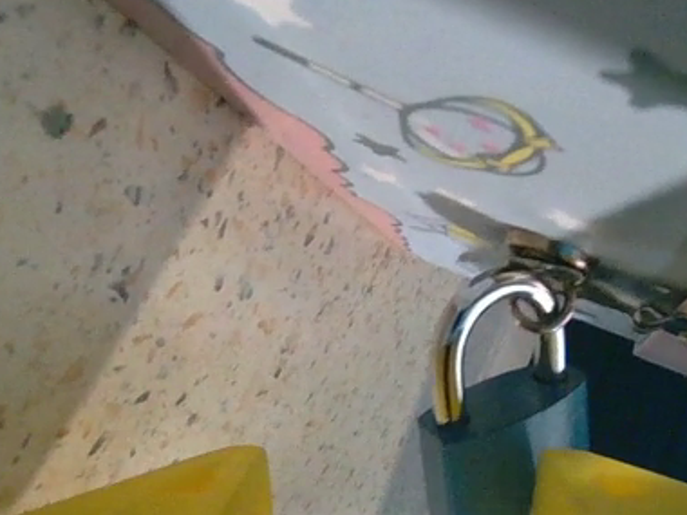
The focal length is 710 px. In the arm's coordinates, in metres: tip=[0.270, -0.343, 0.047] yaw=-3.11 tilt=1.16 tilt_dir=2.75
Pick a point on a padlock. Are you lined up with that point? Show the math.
Padlock: at (487, 434)
Spot straight below the gripper: (401, 483)
Offset right in the picture ~ 0.008 m
Offset up in the picture ~ 0.007 m
Picture right, in the arm's axes = (cos(yaw), sin(yaw)) = (cos(-3.11), sin(-3.11)) = (-1.000, -0.032)
Picture up, in the arm's axes = (-sin(yaw), cos(yaw)) = (0.032, -1.000)
Move = offset right * picture right + offset up * picture up = 0.008 * (-1.000, -0.032) + 0.007 * (0.032, -1.000) = (-0.008, -0.007) m
Target = tip + move = (0.270, -0.343) + (-0.008, -0.007) = (0.262, -0.350) m
Length of the move = sqrt((-0.008)**2 + (-0.007)**2) = 0.011 m
Lined up (within 0.02 m)? 0.011 < 0.02, so yes
